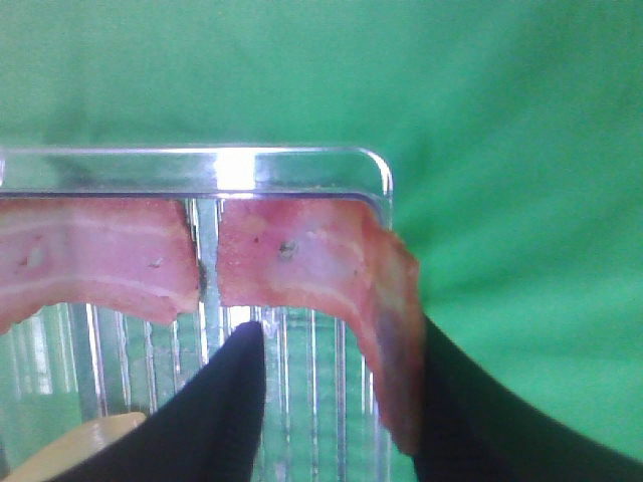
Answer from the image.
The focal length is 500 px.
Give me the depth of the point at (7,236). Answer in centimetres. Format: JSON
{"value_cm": 16.6}
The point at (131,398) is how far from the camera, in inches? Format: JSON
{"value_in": 8.2}
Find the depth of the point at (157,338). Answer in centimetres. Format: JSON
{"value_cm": 20.1}
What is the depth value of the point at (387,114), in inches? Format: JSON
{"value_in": 7.0}
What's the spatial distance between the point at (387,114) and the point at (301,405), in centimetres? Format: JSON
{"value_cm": 11.7}
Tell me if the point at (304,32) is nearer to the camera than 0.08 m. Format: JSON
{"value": false}
